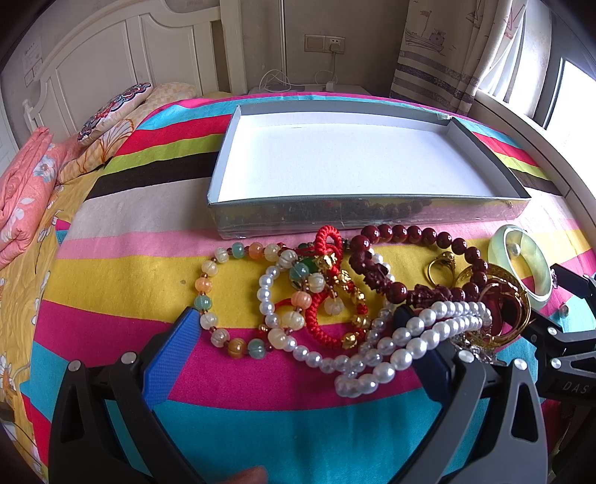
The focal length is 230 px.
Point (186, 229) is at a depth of 14.7 cm.
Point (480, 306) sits 8.5 cm from the camera.
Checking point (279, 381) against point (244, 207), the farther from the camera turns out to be point (244, 207).
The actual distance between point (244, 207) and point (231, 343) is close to 6.9 cm.
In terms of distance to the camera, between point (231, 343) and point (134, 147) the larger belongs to point (134, 147).
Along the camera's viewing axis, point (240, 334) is 10.6 cm out.
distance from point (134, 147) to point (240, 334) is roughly 29.6 cm
